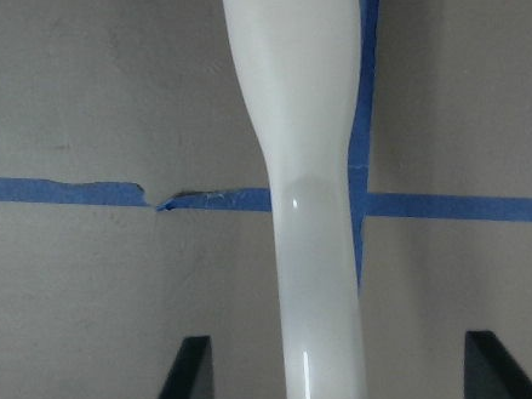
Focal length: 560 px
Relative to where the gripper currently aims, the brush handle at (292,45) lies 13 mm to the left and 88 mm up.
